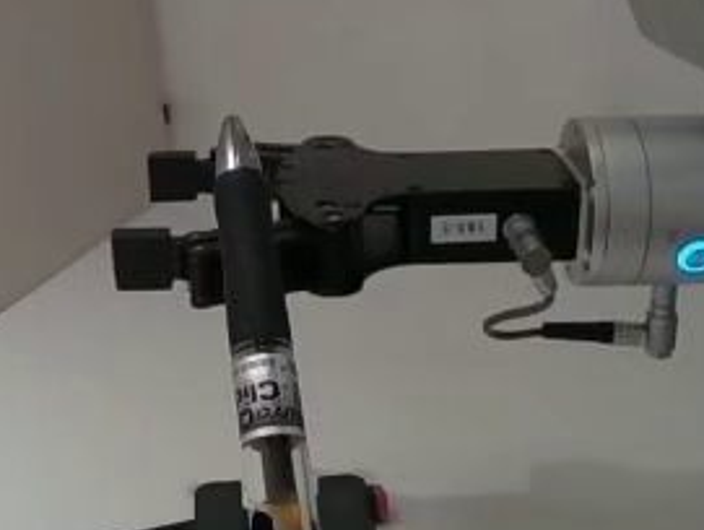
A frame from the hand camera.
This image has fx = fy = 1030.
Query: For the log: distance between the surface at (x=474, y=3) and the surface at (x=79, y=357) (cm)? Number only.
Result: 44.3
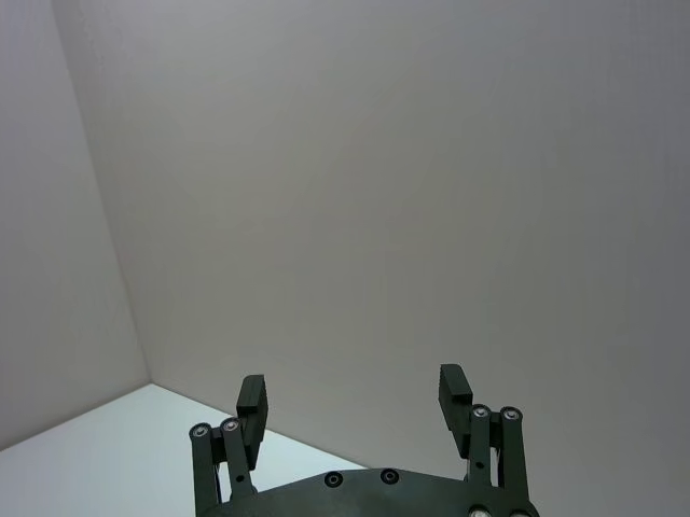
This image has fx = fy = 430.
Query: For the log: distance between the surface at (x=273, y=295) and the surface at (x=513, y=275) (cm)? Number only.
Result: 27.6
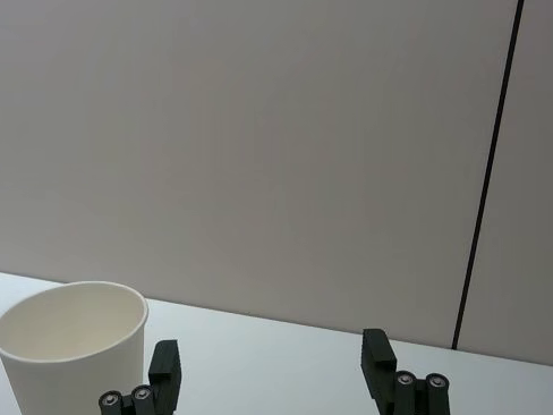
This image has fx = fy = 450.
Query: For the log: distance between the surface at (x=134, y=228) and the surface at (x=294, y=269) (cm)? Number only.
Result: 17.2
